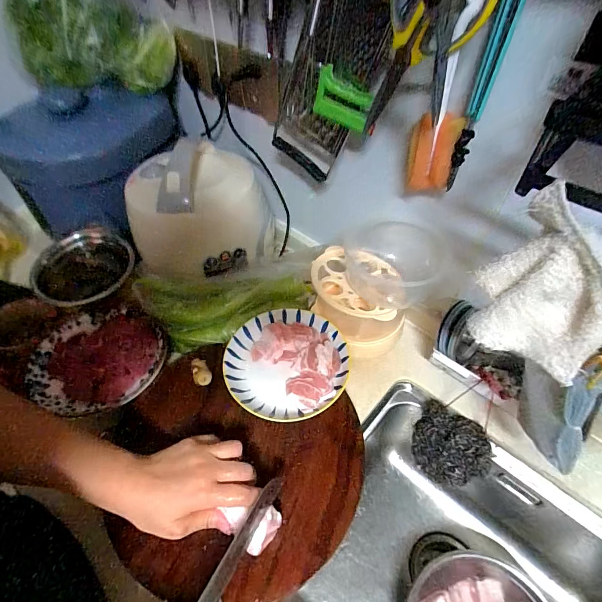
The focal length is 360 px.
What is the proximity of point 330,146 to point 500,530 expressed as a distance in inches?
26.38

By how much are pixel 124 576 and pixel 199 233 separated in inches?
16.82

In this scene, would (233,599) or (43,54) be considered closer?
(233,599)

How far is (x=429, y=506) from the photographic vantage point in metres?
0.636

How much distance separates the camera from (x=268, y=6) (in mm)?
441

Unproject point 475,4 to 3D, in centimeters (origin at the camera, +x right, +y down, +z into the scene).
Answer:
(14.9, -25.4, 31.1)

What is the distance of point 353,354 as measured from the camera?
567 mm

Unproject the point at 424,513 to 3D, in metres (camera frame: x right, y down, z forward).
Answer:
(0.214, 0.370, 0.630)

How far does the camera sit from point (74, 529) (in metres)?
0.397

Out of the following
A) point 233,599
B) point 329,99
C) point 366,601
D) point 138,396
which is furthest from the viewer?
point 366,601

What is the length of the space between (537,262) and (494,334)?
0.065 metres

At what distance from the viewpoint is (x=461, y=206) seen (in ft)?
1.545

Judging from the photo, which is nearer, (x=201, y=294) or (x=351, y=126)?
(x=351, y=126)

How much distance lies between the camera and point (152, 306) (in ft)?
1.755

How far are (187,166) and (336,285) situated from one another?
0.999 feet

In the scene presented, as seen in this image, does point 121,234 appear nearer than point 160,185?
No

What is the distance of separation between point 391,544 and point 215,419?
37.8 cm

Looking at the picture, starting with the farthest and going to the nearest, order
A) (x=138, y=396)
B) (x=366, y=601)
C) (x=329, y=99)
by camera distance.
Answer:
1. (x=366, y=601)
2. (x=138, y=396)
3. (x=329, y=99)

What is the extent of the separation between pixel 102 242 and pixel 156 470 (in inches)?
17.15

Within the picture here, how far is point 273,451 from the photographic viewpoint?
1.512 feet

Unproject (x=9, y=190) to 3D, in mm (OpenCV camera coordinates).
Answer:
(-629, -238, 782)

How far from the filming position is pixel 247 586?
37.1 cm

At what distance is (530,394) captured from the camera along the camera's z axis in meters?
0.400
